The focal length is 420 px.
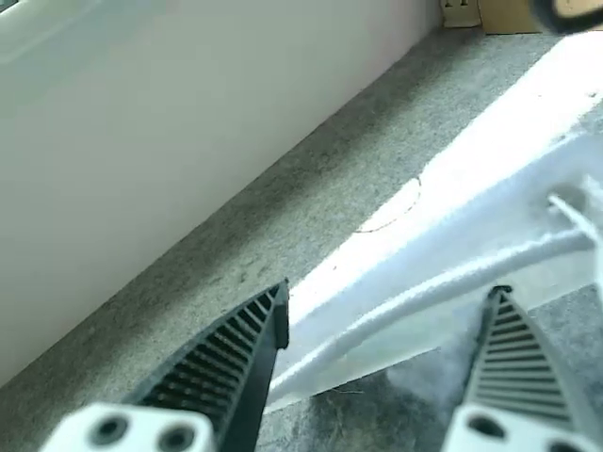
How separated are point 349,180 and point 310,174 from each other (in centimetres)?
5.9

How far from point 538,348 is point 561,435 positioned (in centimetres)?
2.8

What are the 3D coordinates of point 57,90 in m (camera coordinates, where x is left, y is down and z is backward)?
(0.224, -0.123, -0.392)

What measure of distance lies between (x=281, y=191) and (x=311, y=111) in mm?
129

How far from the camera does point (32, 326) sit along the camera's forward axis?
1.470 ft

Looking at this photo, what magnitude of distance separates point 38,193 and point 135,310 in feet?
0.482

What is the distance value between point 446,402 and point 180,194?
1.172 ft

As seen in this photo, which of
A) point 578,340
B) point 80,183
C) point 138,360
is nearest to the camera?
point 578,340

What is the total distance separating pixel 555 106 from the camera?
1.217 feet

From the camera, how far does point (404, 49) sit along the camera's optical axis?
0.589m

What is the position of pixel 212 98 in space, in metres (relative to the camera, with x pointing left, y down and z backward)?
(0.097, -0.140, -0.471)

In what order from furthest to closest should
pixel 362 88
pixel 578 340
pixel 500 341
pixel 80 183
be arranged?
pixel 362 88
pixel 80 183
pixel 578 340
pixel 500 341

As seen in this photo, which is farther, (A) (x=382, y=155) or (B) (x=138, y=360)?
(A) (x=382, y=155)

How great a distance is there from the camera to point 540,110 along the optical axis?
0.377 metres

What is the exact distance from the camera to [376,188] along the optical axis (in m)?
0.402

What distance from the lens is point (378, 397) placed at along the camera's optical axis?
0.256m

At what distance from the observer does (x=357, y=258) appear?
348 millimetres

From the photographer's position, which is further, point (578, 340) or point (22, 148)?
point (22, 148)

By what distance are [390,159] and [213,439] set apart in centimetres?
38.4

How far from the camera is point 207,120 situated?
1.561ft

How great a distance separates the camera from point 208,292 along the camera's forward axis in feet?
1.333

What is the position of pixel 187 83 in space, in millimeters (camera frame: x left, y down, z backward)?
(119, -150, -452)

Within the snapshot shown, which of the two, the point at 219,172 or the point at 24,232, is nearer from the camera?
the point at 24,232
